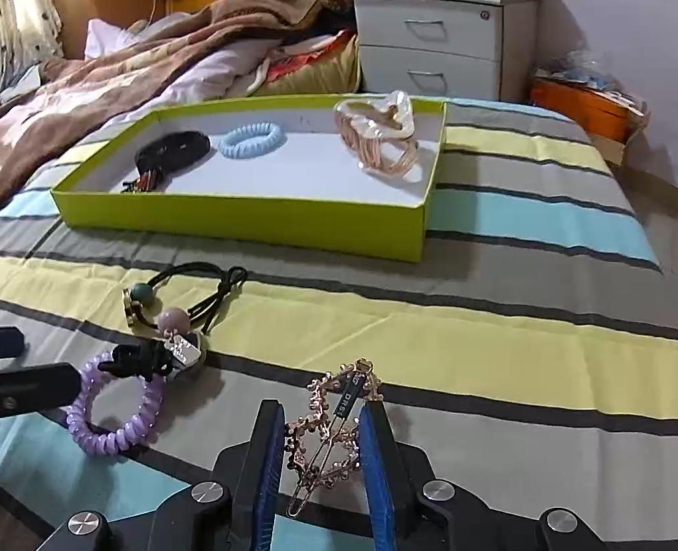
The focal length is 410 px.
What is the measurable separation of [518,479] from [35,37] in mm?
3062

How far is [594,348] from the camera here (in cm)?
15.4

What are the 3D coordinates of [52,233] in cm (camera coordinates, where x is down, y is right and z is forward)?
(-4.0, -23.3, 27.3)

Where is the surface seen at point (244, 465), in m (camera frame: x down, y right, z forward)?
(0.041, -0.020, 0.080)

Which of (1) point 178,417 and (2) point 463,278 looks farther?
(2) point 463,278

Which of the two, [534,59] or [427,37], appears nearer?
[427,37]

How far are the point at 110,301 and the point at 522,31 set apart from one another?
3.752 ft

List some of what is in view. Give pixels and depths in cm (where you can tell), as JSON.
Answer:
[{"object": "lime-green tray", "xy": [255, 215], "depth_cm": 21.1}, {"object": "purple coil tie", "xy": [115, 411]}, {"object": "rose-gold hair clip", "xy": [328, 437], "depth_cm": 11.8}]

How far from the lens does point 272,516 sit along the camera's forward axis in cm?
7.9

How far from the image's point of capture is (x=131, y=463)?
0.445 ft

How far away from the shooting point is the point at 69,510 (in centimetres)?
11.8

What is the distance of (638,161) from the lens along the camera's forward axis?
105.7cm

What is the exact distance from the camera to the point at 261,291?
7.82 inches

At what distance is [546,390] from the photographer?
0.143m

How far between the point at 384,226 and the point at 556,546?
15.8 centimetres

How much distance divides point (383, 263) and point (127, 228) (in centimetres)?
17.7

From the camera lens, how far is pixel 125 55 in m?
1.175

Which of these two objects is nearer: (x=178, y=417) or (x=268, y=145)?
(x=178, y=417)
